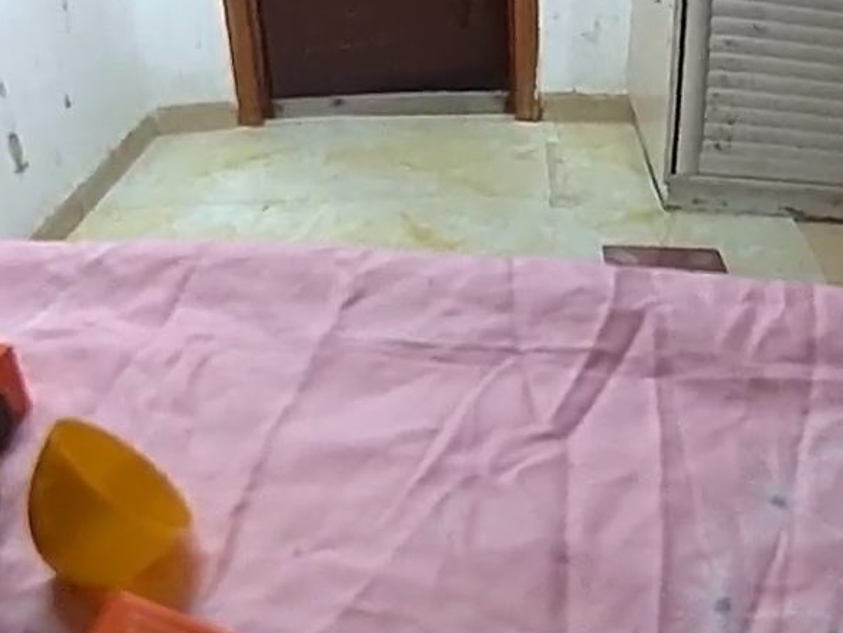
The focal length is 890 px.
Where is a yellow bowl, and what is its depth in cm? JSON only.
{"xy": [108, 520], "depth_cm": 19.3}
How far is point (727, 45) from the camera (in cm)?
171.4
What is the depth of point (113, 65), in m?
2.270
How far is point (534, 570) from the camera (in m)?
0.206
